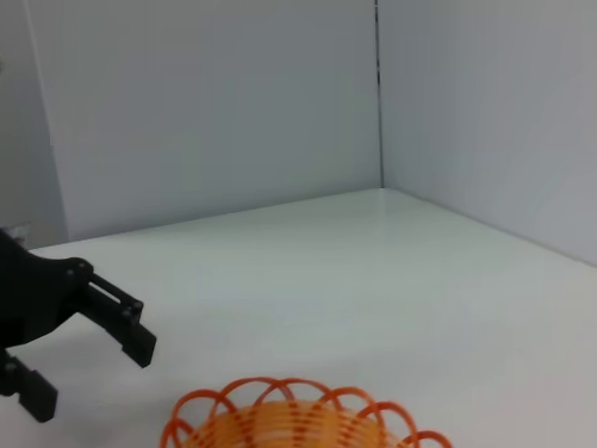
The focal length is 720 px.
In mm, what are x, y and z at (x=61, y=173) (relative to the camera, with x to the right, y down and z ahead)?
(-265, -57, 802)

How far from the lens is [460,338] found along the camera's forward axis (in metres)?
0.52

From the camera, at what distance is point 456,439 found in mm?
405

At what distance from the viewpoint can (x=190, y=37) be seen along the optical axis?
81.6 centimetres

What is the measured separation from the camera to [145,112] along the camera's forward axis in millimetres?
818

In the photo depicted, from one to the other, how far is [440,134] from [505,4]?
173 mm

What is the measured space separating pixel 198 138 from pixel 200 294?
0.27m

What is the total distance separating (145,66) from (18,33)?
179 millimetres

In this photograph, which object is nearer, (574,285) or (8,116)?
(574,285)

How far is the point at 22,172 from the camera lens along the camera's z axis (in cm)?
103.5

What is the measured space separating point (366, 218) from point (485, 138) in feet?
0.52

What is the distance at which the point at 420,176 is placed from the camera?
870 mm

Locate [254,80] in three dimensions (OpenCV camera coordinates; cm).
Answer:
(-5.3, -17.2, 85.7)

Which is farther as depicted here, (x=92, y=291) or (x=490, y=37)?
(x=490, y=37)

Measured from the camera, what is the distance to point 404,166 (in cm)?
89.7

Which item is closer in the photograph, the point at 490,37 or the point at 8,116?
the point at 490,37

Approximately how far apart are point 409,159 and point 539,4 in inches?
10.88

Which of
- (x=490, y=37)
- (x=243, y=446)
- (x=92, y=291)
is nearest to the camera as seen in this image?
(x=243, y=446)

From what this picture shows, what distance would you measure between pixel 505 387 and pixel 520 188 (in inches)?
11.95

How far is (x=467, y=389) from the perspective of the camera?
454mm

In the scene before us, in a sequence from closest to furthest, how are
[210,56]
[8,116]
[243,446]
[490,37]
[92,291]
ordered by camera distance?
[243,446]
[92,291]
[490,37]
[210,56]
[8,116]

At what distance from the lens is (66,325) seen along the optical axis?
0.59m

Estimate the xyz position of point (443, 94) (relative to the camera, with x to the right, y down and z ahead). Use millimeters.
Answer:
(160, -143, 798)
